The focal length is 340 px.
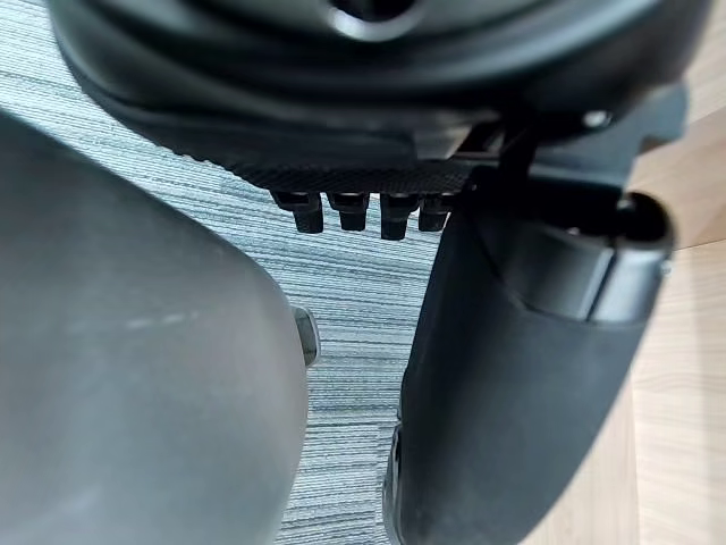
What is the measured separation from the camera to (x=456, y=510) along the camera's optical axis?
6.5 centimetres

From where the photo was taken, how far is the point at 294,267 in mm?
513

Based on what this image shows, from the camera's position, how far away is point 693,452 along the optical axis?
1.514ft

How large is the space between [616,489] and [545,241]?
0.727 metres

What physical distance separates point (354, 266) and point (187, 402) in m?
0.486

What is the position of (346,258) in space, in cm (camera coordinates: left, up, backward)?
(5.2, 5.1, -54.9)

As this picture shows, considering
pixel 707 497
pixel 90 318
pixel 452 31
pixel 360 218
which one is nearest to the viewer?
pixel 452 31

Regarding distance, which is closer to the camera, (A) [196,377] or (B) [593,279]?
(B) [593,279]

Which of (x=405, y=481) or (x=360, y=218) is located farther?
(x=360, y=218)

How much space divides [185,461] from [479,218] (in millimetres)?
73

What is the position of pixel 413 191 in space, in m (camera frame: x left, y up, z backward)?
(-0.008, 0.022, -0.075)

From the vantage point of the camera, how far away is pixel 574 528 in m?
0.544

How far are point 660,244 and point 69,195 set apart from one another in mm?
98

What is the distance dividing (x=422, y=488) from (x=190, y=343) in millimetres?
53

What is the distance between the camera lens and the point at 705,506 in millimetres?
445

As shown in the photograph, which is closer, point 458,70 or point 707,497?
point 458,70

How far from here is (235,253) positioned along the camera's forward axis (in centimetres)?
7.2

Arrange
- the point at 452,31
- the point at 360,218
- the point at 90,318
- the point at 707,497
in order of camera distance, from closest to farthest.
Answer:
the point at 452,31
the point at 90,318
the point at 360,218
the point at 707,497

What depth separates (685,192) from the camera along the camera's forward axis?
0.370m

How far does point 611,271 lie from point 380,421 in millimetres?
532

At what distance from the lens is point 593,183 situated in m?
0.050

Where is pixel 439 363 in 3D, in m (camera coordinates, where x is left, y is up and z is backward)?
(-0.011, -0.013, -0.061)

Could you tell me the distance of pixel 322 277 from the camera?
0.529 metres
